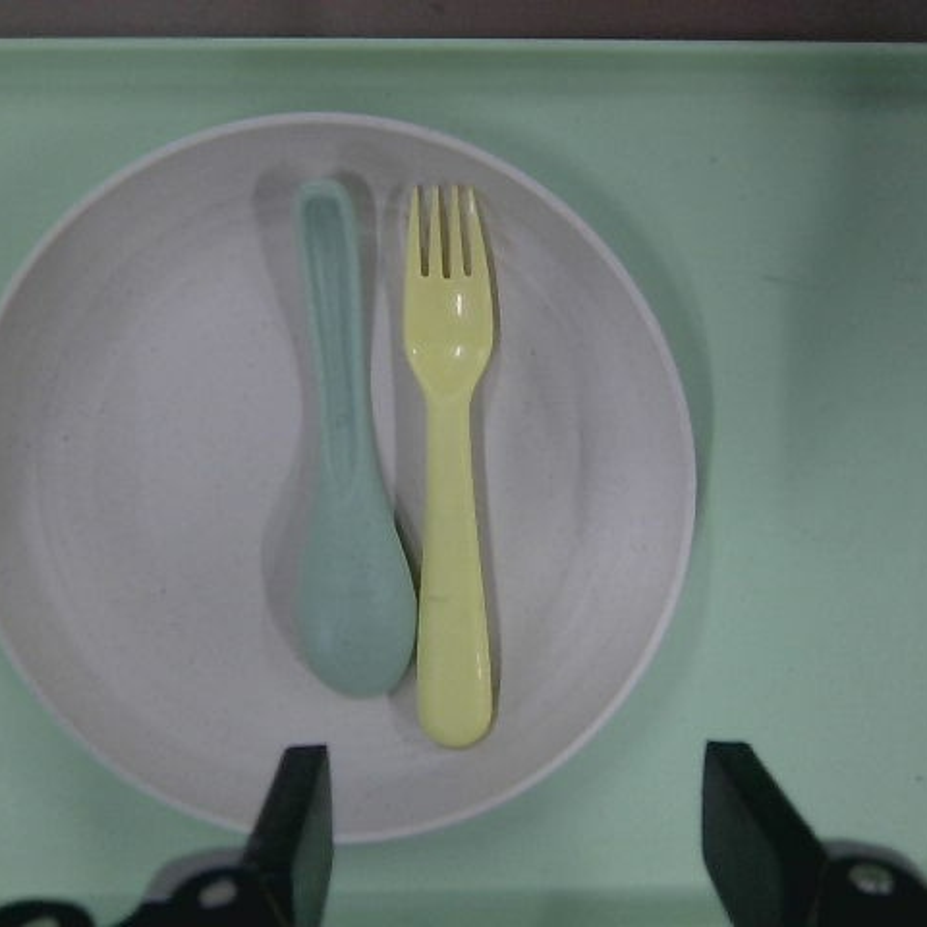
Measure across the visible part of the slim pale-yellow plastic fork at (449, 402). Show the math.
True size ~ 16.1 cm
Endpoints: (449, 196), (449, 746)
Size in the image = 746 - 196 = 550 px
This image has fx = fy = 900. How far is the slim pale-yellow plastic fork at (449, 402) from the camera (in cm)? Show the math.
Depth = focal length * true size / size in the image = 900 * 16.1 / 550 = 26.3 cm
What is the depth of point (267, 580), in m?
0.272
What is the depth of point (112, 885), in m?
0.287
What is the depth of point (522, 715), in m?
0.281
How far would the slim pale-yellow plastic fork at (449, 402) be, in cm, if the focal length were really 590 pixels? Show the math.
Depth = focal length * true size / size in the image = 590 * 16.1 / 550 = 17.3 cm
